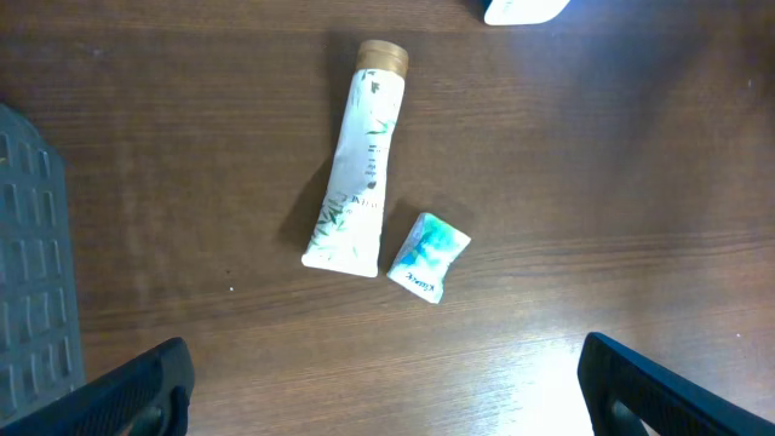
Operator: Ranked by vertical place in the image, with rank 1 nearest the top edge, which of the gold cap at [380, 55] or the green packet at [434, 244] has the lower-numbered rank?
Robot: The gold cap.
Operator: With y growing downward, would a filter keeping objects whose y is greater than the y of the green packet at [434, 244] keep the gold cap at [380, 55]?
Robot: No.
